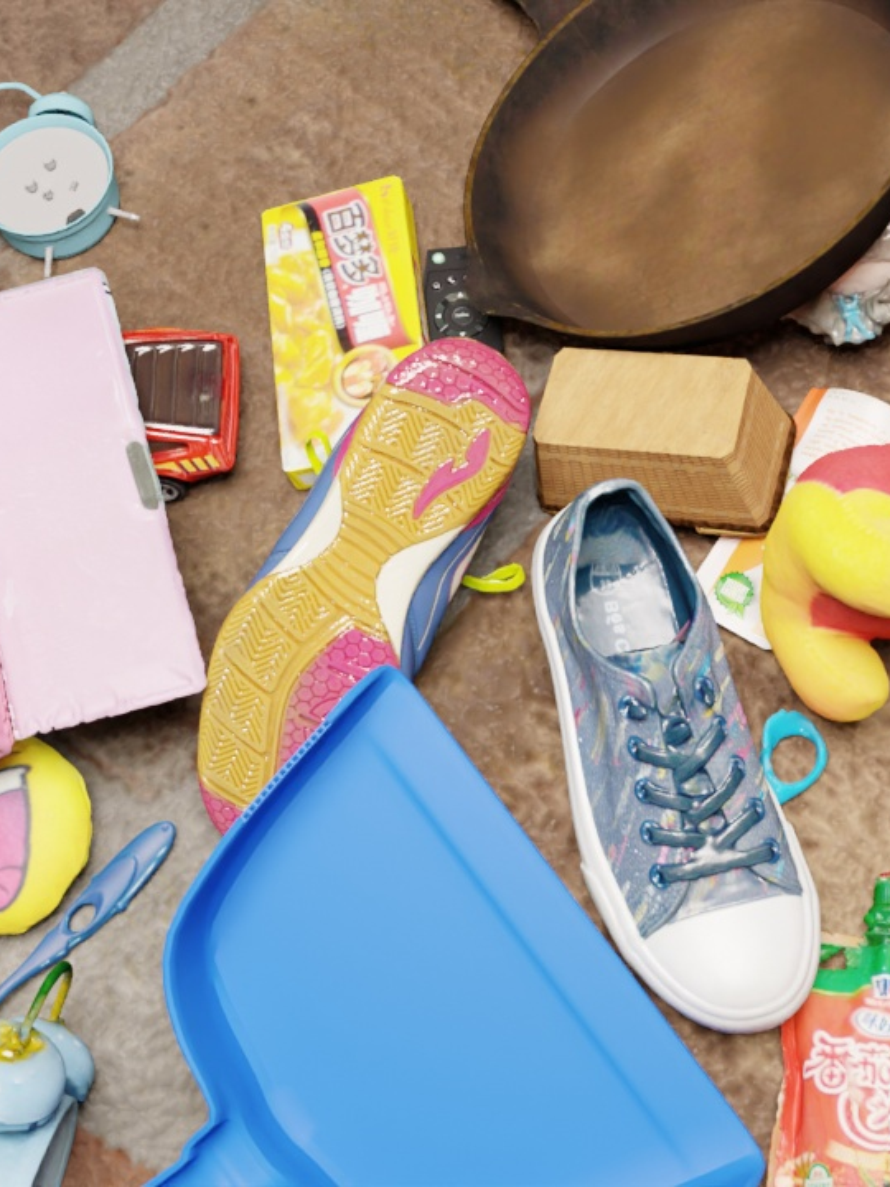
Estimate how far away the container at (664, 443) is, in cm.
67.9
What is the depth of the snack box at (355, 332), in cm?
74.6
